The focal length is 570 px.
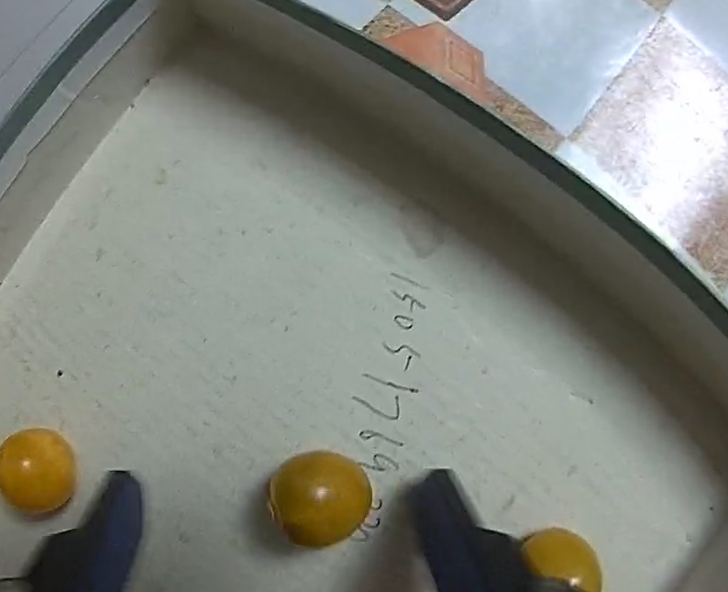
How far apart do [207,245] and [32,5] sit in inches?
41.95

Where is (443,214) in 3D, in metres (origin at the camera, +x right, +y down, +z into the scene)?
(0.019, -0.020, 0.136)

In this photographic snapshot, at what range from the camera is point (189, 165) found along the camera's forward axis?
14.1 centimetres

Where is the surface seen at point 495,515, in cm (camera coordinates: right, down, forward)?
(3.3, 5.1, 12.5)

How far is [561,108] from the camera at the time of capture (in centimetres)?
14.7

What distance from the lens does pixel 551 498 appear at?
12.5 centimetres

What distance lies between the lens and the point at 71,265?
13.9 cm

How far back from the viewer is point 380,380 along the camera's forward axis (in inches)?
5.14

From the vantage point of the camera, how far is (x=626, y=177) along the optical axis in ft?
0.470

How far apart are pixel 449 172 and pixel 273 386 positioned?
0.066m

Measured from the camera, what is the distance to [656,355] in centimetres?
12.8

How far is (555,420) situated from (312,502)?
61 mm

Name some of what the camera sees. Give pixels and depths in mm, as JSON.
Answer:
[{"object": "glossy checked tablecloth", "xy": [696, 146], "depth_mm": 144}]

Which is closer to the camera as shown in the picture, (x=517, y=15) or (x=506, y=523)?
(x=506, y=523)

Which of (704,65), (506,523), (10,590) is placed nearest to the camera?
(10,590)

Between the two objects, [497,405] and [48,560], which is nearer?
[48,560]

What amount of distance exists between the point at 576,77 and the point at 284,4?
0.283 ft

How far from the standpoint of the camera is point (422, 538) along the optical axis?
0.361 feet
